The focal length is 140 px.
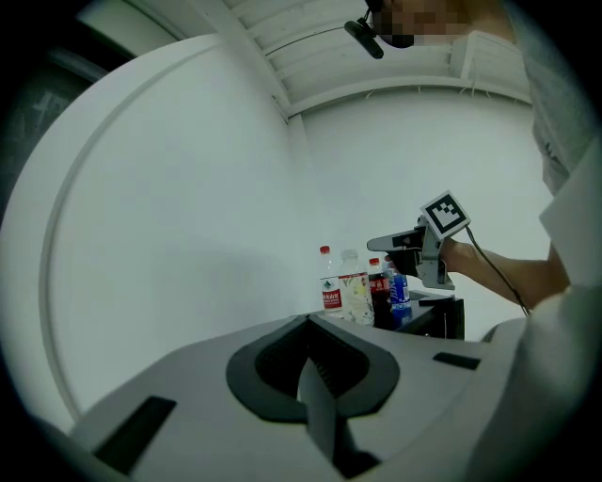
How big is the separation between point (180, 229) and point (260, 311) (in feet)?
1.100

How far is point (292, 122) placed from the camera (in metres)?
1.158

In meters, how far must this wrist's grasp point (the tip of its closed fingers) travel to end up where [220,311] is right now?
0.305

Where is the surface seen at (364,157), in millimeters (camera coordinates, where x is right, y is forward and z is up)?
(445, 882, 604)

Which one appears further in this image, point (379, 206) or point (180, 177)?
point (379, 206)

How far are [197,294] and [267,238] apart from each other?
1.113ft

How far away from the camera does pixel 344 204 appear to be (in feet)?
2.865

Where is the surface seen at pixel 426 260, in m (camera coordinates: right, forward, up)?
(0.218, 0.202, -0.032)

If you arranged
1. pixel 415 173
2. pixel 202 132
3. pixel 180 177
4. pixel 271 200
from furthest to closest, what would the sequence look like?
pixel 415 173, pixel 271 200, pixel 202 132, pixel 180 177

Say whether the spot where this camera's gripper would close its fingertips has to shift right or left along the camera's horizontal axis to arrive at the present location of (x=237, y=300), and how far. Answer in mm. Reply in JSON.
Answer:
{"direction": "left", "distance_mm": 187}

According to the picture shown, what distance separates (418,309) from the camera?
0.958 feet

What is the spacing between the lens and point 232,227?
0.404 metres

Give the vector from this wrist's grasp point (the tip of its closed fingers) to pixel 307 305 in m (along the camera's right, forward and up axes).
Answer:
(0.020, 0.642, -0.300)

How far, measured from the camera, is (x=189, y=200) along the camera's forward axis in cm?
28.1

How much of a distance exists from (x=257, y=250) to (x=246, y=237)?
6.2cm

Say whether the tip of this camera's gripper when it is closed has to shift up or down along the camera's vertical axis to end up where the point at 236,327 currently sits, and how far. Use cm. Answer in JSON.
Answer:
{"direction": "down", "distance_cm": 17.6}

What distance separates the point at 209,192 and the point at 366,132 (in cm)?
121.1

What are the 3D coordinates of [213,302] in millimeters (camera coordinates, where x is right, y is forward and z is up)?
(-211, 290, -144)

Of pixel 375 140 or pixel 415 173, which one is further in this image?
pixel 375 140

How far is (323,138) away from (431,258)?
4.056ft

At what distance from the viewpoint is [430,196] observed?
0.683 m

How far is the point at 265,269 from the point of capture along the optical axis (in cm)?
51.1

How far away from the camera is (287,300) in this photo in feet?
1.944

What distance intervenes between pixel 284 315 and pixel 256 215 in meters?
0.419

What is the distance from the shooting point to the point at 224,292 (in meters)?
0.327

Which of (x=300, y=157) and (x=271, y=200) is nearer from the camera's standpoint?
(x=271, y=200)

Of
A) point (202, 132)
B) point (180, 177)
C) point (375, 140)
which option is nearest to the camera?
point (180, 177)
